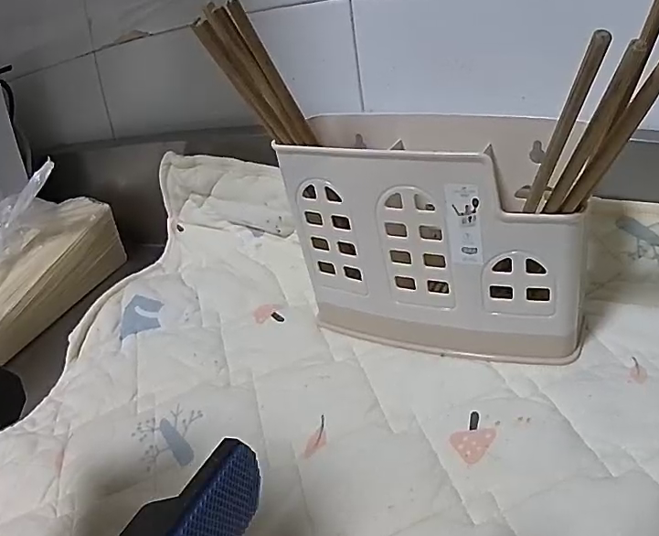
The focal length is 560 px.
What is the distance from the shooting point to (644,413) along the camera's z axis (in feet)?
0.91

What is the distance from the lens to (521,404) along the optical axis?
309mm

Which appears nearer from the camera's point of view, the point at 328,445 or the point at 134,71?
the point at 328,445

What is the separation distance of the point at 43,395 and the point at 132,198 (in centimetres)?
25.5

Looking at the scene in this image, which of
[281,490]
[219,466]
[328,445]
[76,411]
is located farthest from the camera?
[76,411]

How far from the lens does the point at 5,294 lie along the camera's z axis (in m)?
0.49

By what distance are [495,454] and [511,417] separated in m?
0.03

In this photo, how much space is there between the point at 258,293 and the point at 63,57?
0.41 metres

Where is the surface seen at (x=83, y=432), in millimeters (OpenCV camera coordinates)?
(-184, 112, 368)

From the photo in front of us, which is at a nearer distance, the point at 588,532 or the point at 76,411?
the point at 588,532

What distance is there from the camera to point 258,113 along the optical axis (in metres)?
0.34

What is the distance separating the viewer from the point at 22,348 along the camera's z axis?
501 millimetres

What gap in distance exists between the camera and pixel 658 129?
0.35 m

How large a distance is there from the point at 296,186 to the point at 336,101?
5.65 inches

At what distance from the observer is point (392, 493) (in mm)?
279

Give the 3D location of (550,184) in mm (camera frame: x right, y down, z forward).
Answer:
(119, -47, 289)

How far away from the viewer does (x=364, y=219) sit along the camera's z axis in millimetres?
340

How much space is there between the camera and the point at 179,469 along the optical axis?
0.33 meters

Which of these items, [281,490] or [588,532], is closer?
[588,532]

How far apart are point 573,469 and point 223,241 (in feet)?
1.21

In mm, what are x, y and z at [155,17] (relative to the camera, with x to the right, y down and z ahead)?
(-187, -244, 509)

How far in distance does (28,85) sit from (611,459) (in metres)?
0.77

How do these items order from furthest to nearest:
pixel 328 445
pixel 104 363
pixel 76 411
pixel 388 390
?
pixel 104 363 → pixel 76 411 → pixel 388 390 → pixel 328 445
